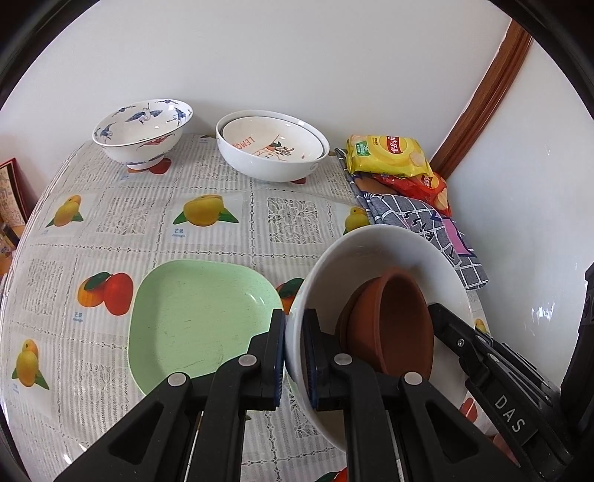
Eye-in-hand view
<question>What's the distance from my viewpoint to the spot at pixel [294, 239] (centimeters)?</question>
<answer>31.4 cm</answer>
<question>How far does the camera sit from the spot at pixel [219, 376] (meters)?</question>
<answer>0.067 m</answer>
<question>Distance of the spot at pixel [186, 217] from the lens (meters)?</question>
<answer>0.276 m</answer>
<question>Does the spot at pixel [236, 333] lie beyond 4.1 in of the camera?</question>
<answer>yes</answer>
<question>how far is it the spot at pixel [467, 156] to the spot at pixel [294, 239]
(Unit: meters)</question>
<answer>0.610 m</answer>
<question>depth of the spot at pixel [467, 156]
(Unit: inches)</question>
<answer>18.9 in</answer>
